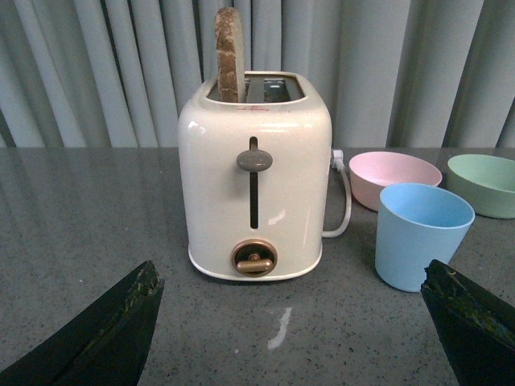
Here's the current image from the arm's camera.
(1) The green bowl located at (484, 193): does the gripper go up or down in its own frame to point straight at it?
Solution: down
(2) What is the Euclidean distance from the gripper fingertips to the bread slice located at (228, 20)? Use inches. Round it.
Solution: 10
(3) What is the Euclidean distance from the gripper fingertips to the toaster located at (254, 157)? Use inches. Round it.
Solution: 5
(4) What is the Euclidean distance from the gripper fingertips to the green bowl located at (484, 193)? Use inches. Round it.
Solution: 15
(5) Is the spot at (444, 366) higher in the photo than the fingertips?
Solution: no
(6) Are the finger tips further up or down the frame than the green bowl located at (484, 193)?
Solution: down
